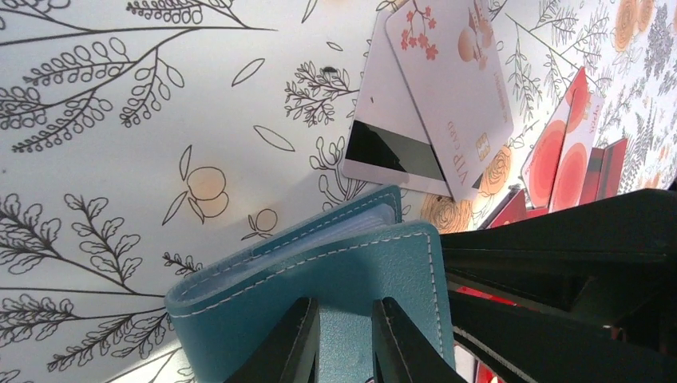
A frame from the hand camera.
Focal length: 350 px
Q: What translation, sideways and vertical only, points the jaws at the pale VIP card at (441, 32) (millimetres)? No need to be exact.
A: 34 mm right, then 71 mm up
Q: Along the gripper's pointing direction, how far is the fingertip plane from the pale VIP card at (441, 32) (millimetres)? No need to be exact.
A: around 67 mm
